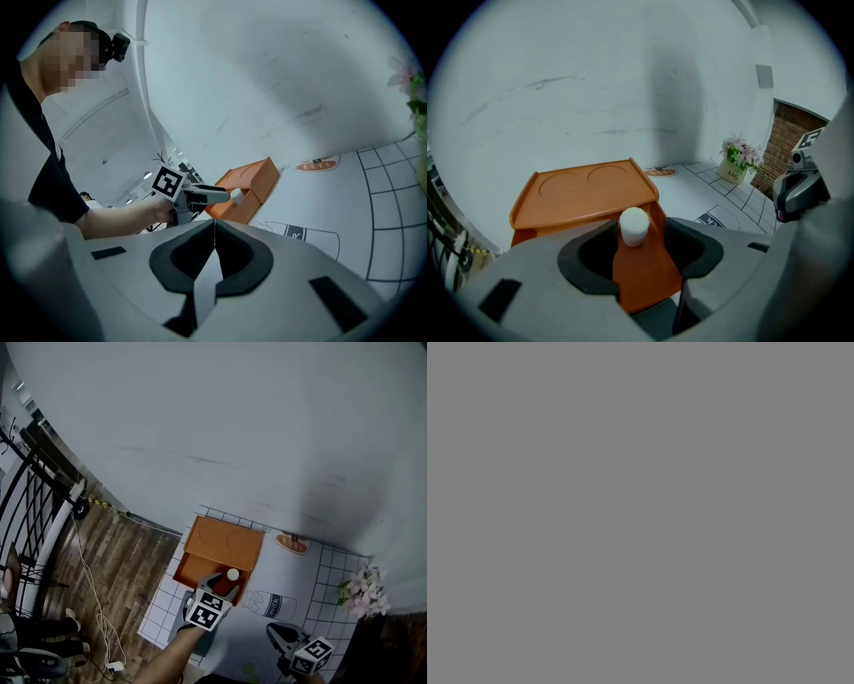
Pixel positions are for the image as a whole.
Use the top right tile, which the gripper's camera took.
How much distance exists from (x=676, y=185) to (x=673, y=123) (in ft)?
0.723

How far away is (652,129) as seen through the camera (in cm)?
31.9

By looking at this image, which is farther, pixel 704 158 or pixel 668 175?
pixel 704 158

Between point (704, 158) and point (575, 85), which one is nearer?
point (575, 85)

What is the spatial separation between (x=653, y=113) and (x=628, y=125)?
9.4 cm

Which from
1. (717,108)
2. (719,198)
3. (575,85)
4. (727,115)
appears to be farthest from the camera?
(727,115)

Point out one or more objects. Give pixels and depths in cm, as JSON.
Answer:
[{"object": "small white cylinder", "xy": [634, 225], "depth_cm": 11.7}]

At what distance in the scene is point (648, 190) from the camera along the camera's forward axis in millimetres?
175

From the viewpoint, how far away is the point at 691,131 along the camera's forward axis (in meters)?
0.383

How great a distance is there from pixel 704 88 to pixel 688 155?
0.304 metres

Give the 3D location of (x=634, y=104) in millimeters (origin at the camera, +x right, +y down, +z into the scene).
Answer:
(-20, -192, 259)

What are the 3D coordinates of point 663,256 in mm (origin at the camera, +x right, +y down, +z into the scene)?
(35, 138, 130)

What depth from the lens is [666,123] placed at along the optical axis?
0.328 metres

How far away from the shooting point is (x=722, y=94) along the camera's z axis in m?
0.350

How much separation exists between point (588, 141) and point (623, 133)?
0.106m

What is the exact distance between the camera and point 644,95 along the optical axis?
25.7 centimetres

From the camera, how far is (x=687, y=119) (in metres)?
0.349

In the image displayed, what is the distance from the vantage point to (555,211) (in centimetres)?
11.4
